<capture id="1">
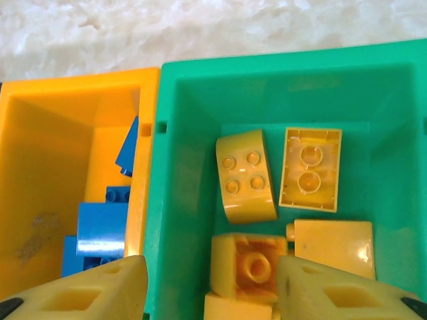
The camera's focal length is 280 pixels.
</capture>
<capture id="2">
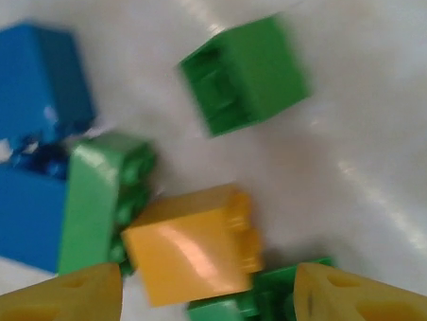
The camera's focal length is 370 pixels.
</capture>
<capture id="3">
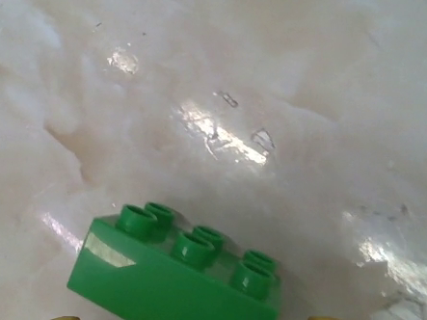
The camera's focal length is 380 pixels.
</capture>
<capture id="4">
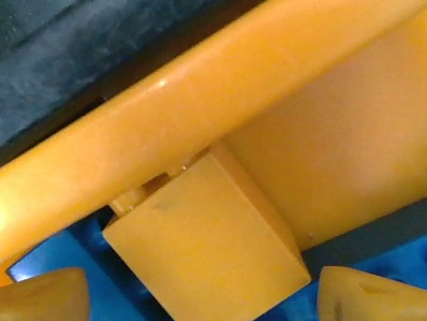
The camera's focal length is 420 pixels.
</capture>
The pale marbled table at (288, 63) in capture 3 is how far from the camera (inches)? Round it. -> roughly 4 inches
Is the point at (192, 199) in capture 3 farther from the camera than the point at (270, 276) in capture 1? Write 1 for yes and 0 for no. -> 0
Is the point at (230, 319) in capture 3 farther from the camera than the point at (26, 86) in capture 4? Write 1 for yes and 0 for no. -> 1
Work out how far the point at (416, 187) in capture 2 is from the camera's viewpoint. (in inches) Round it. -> roughly 6 inches
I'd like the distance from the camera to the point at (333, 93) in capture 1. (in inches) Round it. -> roughly 5 inches
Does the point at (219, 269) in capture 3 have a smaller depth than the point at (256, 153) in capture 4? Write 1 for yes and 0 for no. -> 1
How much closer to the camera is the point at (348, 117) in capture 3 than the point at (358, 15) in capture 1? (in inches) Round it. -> 3 inches
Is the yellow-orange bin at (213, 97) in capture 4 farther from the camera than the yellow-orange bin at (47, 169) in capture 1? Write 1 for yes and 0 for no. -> 0
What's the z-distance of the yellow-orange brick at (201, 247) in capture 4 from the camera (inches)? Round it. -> roughly 4 inches
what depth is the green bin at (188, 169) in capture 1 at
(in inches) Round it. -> roughly 6 inches
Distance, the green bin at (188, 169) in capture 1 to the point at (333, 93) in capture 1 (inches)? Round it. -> roughly 3 inches
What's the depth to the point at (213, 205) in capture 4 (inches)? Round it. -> roughly 4 inches
